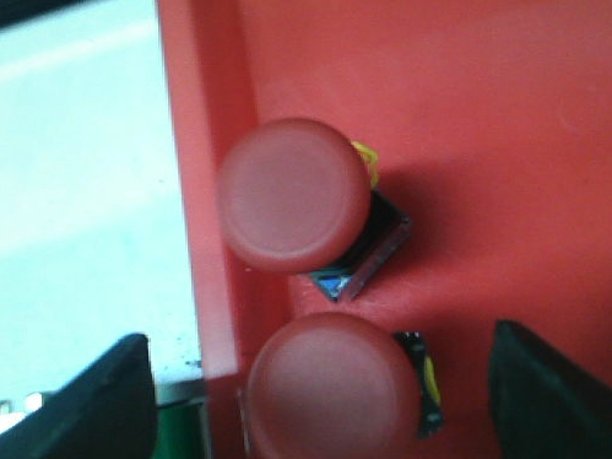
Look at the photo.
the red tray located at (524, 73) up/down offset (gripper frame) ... up 1.6 inches
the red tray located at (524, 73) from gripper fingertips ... 5.8 inches
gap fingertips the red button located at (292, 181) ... 1.9 inches
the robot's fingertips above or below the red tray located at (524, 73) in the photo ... below
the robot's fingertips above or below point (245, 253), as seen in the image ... below
